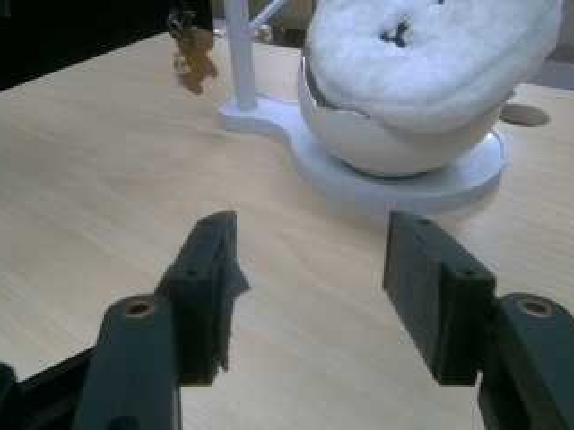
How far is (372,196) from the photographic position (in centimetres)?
26.4

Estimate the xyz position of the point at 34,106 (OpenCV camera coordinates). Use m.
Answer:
(-0.289, -0.124, 0.435)

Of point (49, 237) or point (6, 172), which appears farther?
point (6, 172)

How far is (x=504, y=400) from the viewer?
67 mm

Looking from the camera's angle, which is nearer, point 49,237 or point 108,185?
point 49,237

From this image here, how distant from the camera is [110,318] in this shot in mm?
64

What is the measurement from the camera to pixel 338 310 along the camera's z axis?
20.8 cm

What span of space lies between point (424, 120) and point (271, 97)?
0.224 metres

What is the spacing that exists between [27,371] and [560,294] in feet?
0.904

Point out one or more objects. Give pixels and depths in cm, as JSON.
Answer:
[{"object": "bear", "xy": [424, 54], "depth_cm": 20.4}, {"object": "post", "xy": [243, 43], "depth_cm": 33.9}]

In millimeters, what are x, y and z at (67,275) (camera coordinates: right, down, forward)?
(-135, 37, 235)

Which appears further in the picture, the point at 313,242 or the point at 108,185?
the point at 108,185

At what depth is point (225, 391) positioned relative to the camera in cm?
17.6

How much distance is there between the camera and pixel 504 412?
65mm

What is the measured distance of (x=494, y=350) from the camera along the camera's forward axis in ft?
0.230

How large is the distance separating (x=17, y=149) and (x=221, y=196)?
0.738 ft

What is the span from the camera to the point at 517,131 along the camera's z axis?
13.82 inches

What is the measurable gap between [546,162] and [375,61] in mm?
184
